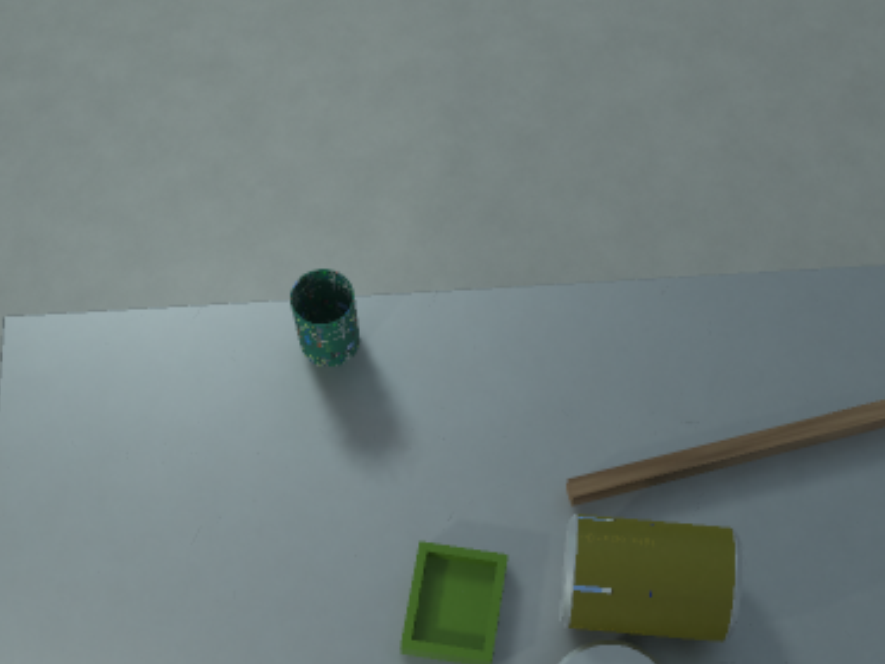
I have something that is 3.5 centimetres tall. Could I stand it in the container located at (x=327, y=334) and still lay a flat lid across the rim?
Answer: yes
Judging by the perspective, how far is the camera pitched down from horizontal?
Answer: 63°
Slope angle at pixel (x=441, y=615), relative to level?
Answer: 0°
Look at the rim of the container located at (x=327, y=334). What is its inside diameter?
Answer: 4.2 centimetres
